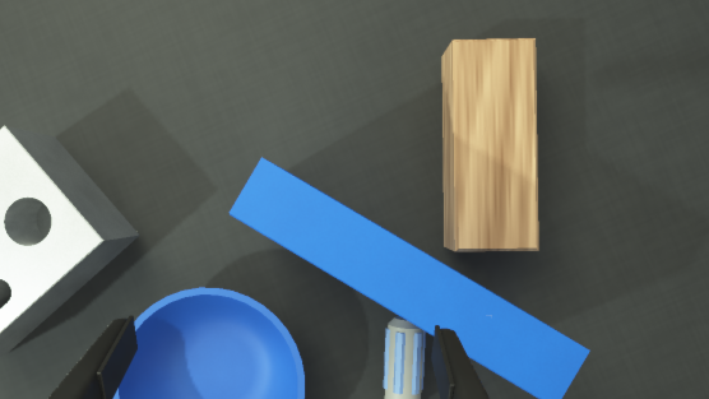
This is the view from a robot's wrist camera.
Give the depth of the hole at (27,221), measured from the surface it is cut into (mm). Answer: Approx. 24 mm.
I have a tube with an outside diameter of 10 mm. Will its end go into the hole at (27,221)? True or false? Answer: True.
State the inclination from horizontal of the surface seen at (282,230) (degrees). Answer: Approx. 0°.
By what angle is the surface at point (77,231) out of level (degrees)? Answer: Approx. 0°.
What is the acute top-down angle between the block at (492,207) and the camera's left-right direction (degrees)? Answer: Approx. 90°.
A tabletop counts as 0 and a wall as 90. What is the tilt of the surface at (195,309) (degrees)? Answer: Approx. 53°.
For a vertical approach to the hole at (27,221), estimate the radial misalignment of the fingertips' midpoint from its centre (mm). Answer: Approx. 119 mm.
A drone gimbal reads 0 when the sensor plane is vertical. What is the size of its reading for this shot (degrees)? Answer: Approx. 89°.
